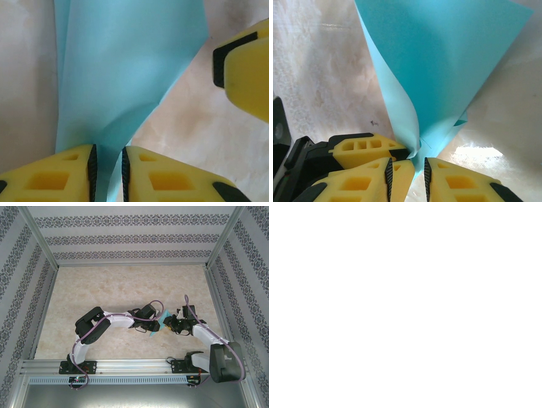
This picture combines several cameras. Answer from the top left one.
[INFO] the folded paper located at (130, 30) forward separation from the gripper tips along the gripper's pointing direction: 1.1 inches
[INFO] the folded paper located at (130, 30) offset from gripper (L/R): Right: 0.3 inches
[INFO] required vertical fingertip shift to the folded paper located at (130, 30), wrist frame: Up: 1.7 inches
